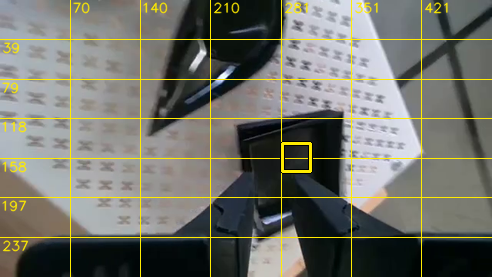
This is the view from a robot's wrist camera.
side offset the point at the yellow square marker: right 1 inch
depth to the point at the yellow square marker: 7 inches
